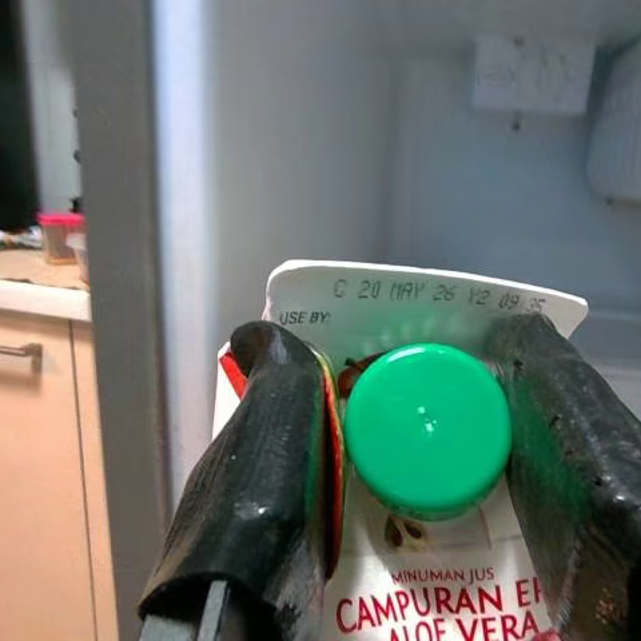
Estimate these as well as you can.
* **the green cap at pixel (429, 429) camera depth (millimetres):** 83
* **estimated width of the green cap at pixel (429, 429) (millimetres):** 26
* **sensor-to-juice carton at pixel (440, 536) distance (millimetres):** 91
